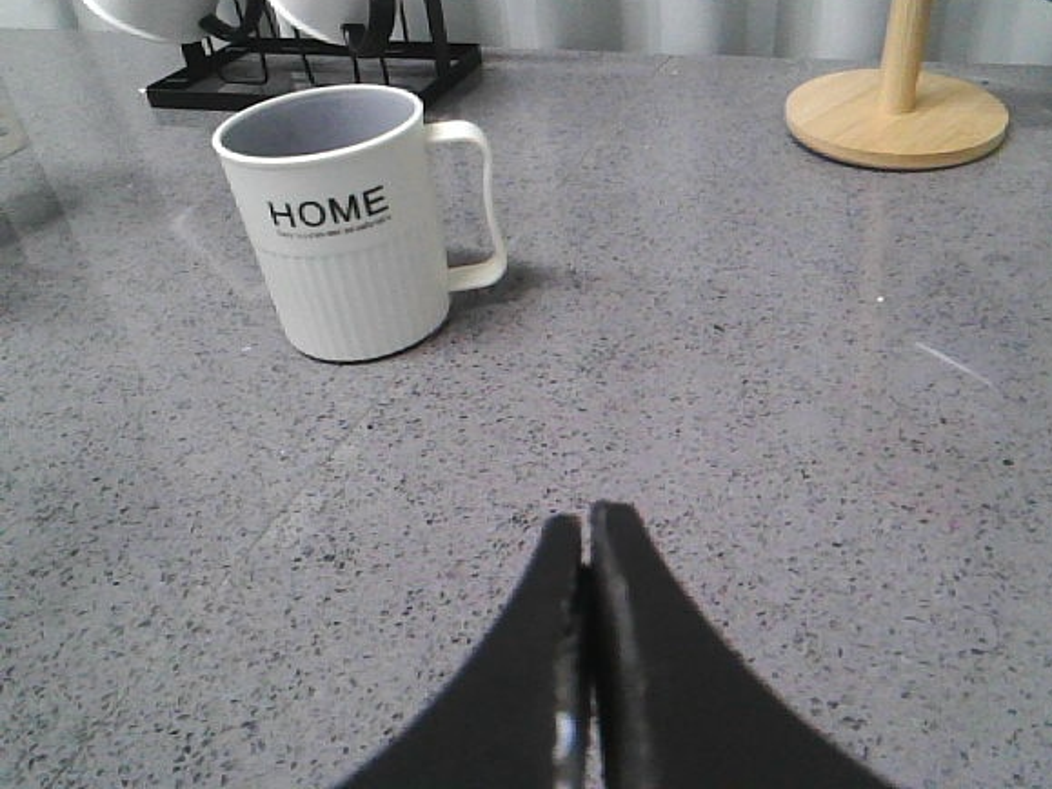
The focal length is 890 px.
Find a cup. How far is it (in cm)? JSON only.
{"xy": [324, 166], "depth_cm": 31.9}
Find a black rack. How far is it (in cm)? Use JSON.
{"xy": [260, 66], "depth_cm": 72.2}
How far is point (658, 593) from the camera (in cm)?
9.0
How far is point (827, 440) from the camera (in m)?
0.31
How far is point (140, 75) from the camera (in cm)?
75.9
